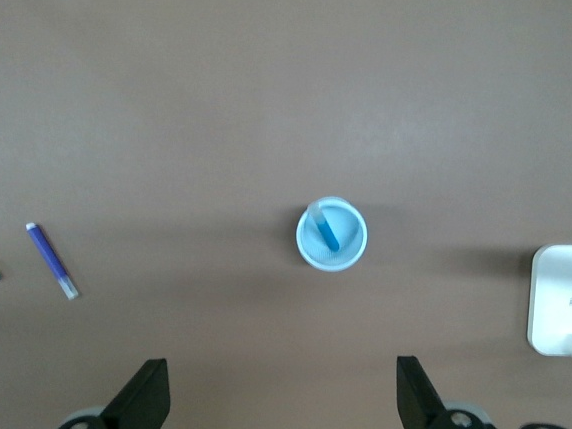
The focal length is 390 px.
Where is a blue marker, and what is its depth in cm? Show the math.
Position in the image: (33, 230)
Opposite edges: (30, 223), (74, 298)
Span in the image = sqrt((74 - 30)^2 + (298 - 223)^2) = 87 px
Real span: about 13.5 cm
Depth = focal length * real span / span in the image = 390 * 13.5 / 87 = 60.5 cm
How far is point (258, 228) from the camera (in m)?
0.59
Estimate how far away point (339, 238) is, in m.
0.57
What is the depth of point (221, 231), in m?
0.59
